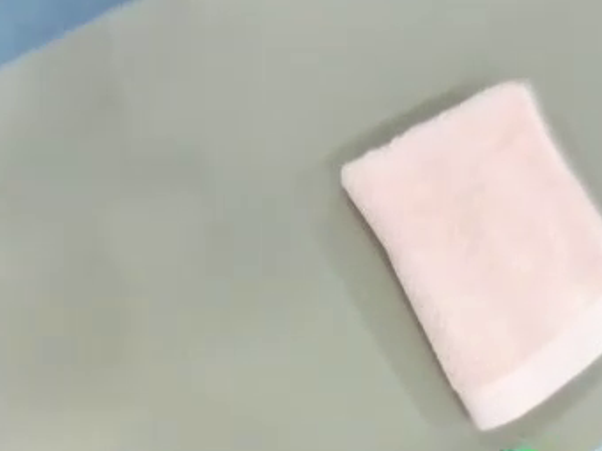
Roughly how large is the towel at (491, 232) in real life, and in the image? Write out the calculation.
Physical size: about 25.4 cm
Edges: (430, 120), (570, 378)
Apparent size = sqrt((570 - 430)^2 + (378 - 120)^2) = 294 px
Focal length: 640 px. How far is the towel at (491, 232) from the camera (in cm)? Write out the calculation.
Depth = focal length * physical size / apparent size = 640 * 25.4 / 294 = 55.3 cm
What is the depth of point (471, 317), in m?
0.512
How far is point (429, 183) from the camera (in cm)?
51.6
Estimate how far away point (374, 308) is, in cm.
55.9
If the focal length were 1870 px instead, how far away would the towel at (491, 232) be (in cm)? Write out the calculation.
Depth = focal length * physical size / apparent size = 1870 * 25.4 / 294 = 161.6 cm
